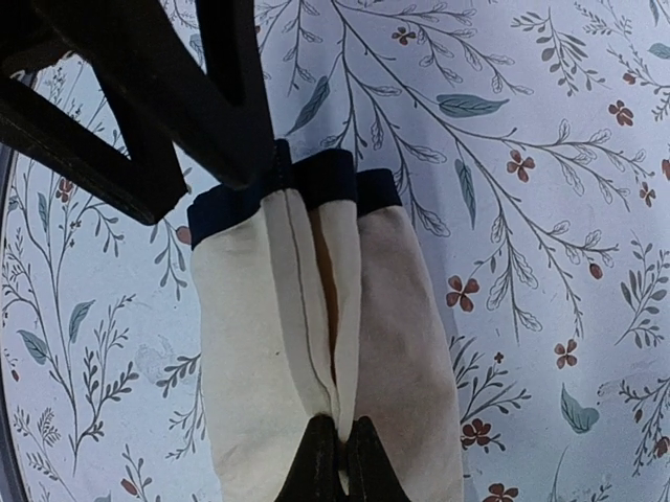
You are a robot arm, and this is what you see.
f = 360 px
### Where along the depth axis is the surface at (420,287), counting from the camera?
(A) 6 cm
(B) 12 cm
(B)

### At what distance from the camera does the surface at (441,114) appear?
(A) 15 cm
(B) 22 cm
(A)

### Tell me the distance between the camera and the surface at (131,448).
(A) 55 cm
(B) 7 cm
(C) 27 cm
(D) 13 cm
(D)

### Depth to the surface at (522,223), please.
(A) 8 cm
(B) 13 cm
(B)

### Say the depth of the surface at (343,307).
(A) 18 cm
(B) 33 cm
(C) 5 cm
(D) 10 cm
(D)

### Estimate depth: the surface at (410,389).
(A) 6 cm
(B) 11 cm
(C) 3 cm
(B)

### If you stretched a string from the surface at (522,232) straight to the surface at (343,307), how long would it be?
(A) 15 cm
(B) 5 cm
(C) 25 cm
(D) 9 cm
(D)

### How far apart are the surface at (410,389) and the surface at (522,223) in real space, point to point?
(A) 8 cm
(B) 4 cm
(A)

